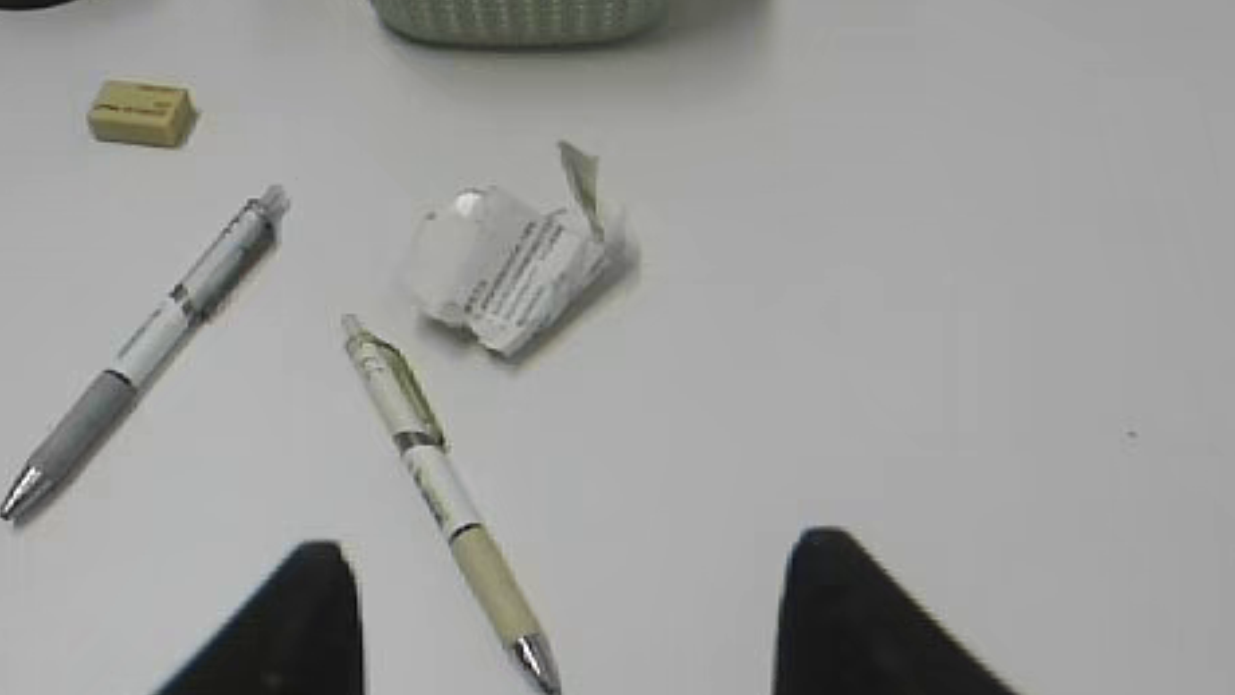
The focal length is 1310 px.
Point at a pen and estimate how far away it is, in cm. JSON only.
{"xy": [251, 232], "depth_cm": 45.0}
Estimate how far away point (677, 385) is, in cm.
41.6
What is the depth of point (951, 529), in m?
0.38
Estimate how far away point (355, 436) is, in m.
0.41
